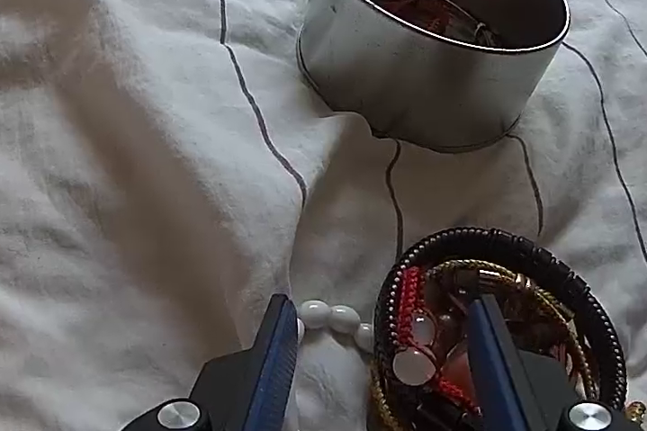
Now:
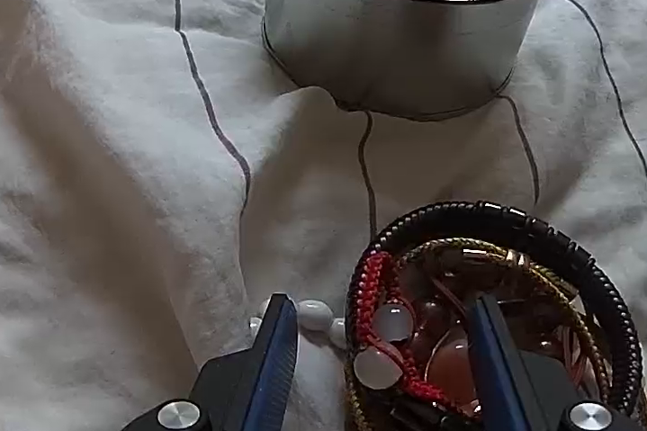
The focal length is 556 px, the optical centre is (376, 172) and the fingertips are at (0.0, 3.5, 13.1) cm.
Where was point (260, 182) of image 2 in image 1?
[311, 197]
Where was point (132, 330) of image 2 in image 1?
[183, 324]
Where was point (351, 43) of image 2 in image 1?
[386, 76]
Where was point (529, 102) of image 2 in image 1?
[537, 143]
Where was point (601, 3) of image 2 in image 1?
[604, 57]
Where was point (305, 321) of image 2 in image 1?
[335, 324]
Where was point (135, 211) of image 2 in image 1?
[198, 213]
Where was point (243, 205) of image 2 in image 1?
[300, 218]
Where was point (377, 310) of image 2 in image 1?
[412, 317]
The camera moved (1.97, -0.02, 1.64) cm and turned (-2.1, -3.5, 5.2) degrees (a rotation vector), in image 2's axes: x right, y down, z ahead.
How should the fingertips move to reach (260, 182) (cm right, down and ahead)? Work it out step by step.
In image 1: (311, 197)
Lens distortion: small
With the camera's turn undone = (311, 197) rotated by (2.1, 3.5, -5.2) degrees = (347, 181)
Parallax in x = 347 - 260 = 87 px
Pixels from centre = 347 - 376 = -29 px
Depth = (focal length * move right - pixels from centre * move ahead) / parallax = (556 * 1.97 - (-29) * 1.64) / 87 = (1095.32 - (-47.56)) / 87 = 1142.88 / 87 = 13.1 cm
Right of the camera = (x - centre x) * depth / focal length = (260 - 376) * 13.1 / 556 = -2.7 cm
Down from the camera = (y - centre y) * depth / focal length = (182 - 172) * 13.1 / 556 = 0.2 cm
From the fingertips = (right, down, depth) - fingertips = (-2.7, 0.2, 13.1) - (0.0, 3.5, 13.1) = (-2.7, -3.3, 0.0) cm
Would closing now pinch that exact spot? no
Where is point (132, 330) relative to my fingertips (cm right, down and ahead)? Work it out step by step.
In image 1: (183, 324)
Lens distortion: too large to triangulate
Estimated depth ≈ 11.7 cm
Right of the camera ≈ -5.7 cm
Down from the camera ≈ 3.7 cm
From the fingertips = (right, down, depth) - fingertips = (-5.7, 3.7, 11.7) - (0.0, 3.5, 13.1) = (-5.7, 0.2, -1.4) cm
Would closing now pinch that exact spot? no
